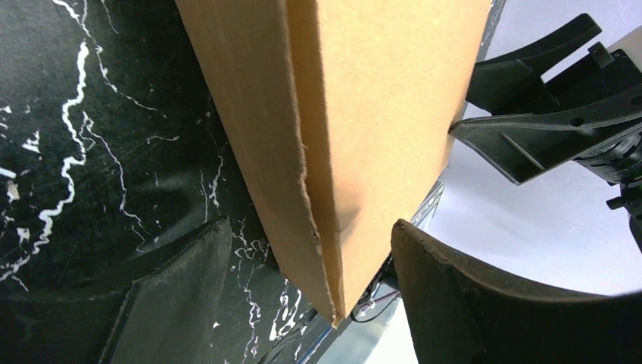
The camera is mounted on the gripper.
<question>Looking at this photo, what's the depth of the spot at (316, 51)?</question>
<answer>0.081 m</answer>
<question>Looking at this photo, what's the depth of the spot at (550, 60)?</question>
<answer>0.268 m</answer>
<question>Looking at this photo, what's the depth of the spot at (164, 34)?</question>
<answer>0.111 m</answer>
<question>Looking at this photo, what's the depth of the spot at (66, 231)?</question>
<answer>0.110 m</answer>
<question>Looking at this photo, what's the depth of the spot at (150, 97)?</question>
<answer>0.116 m</answer>
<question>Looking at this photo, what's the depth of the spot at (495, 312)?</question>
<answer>0.064 m</answer>
